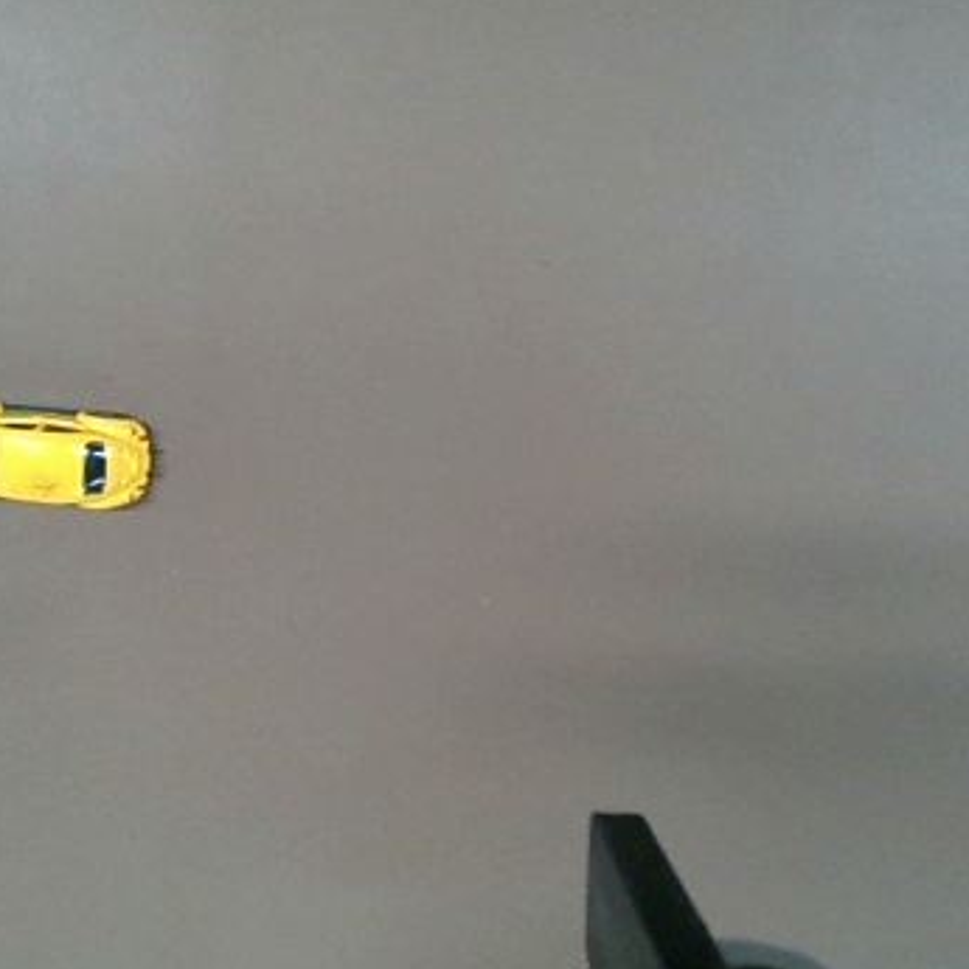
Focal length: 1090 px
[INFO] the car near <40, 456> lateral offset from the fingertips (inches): 5.2 left
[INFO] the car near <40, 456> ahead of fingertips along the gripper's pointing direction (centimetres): 35.3
